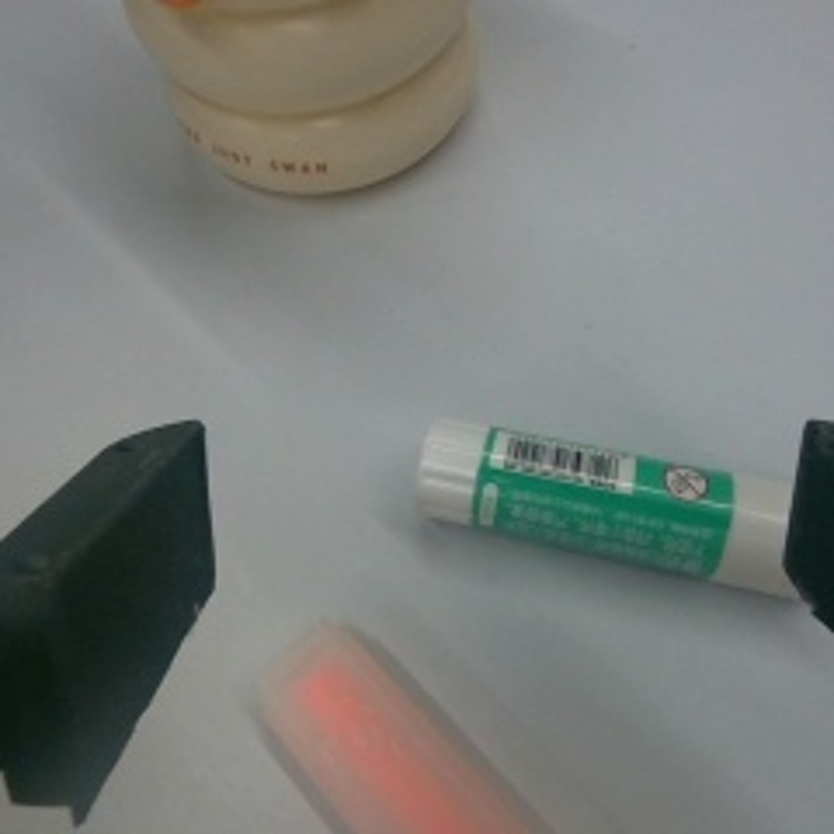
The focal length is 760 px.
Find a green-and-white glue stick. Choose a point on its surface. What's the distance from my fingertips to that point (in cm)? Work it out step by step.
Where the fingertips would meet: at (489, 459), depth ≈ 11.2 cm
Green-and-white glue stick: at (644, 512), depth ≈ 16.5 cm
Ahead = object depth - fingertip depth = 16.5 - 11.2 = 5.3 cm
Right of the fingertips ≈ 3.8 cm
Down from the fingertips ≈ 1.5 cm
Straight-line distance = √(ahead² + right² + down²) = √(5.3² + 3.8² + 1.5²) = 6.7 cm
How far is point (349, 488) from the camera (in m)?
0.198
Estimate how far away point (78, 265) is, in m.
0.238
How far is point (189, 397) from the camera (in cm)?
21.3
